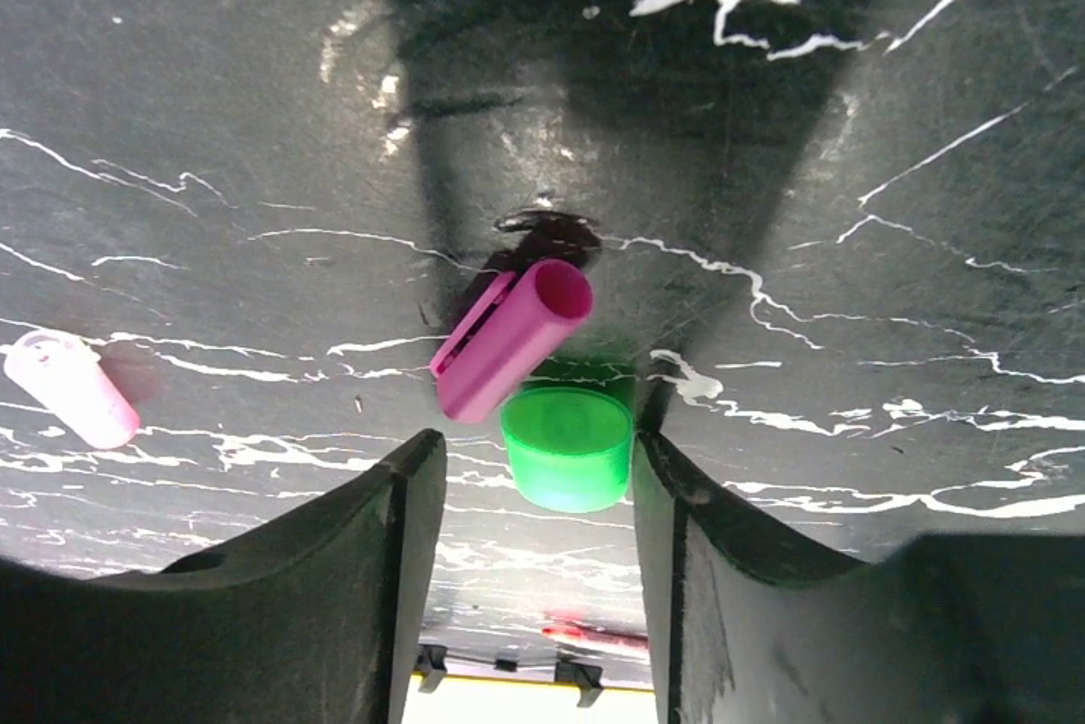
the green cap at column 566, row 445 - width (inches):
1.0
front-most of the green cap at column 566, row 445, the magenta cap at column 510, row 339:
magenta cap
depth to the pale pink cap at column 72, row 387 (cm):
13.8
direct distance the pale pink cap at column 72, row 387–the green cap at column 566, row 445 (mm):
106
